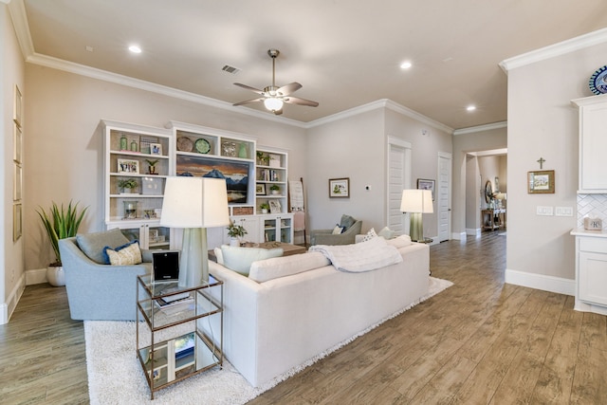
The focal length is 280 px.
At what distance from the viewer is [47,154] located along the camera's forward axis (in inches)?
158

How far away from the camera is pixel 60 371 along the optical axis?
6.66ft

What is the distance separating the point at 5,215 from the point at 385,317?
12.7 ft

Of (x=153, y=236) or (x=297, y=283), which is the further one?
(x=153, y=236)

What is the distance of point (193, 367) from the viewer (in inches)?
78.0

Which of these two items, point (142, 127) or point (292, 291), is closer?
point (292, 291)

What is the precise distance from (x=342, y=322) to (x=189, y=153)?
397 centimetres

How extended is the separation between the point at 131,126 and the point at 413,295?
467 cm

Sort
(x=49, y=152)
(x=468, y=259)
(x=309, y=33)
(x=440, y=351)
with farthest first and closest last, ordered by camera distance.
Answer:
(x=468, y=259) → (x=49, y=152) → (x=309, y=33) → (x=440, y=351)

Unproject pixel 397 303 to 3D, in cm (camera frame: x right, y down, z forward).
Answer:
(102, 110, 304)

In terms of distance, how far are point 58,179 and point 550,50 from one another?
7027 mm

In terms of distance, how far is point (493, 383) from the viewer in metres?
1.93

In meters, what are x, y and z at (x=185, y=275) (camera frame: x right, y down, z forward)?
(-0.85, 0.53, 2.02)

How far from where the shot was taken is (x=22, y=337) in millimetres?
2477

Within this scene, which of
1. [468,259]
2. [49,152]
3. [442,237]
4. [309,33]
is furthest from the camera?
[442,237]

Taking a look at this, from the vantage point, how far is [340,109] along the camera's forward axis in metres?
6.18

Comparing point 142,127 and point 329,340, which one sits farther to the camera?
point 142,127

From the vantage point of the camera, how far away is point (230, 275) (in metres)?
2.11

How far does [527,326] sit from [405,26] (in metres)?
3.41

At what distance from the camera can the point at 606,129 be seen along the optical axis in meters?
3.10

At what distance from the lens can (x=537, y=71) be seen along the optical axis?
3.82 metres

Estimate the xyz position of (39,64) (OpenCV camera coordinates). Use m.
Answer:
(-3.71, -1.95, 3.94)

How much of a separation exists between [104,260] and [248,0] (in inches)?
118
